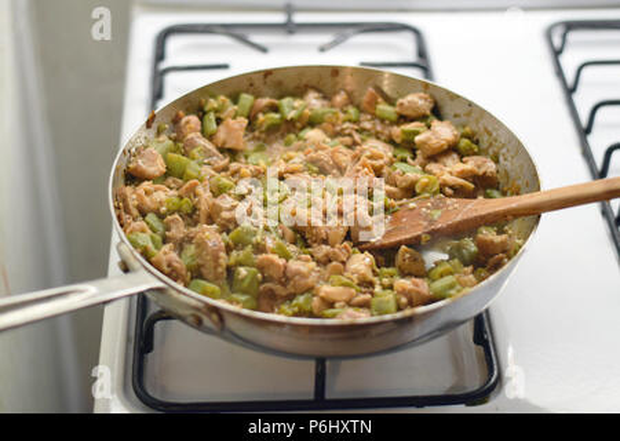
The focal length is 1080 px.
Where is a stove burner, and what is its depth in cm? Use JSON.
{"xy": [320, 364], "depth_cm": 64.8}
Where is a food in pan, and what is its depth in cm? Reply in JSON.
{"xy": [307, 153], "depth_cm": 76.0}
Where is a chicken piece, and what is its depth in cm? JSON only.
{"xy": [211, 254], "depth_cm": 66.7}
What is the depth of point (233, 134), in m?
0.76
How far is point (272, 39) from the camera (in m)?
0.92
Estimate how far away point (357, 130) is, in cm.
79.3
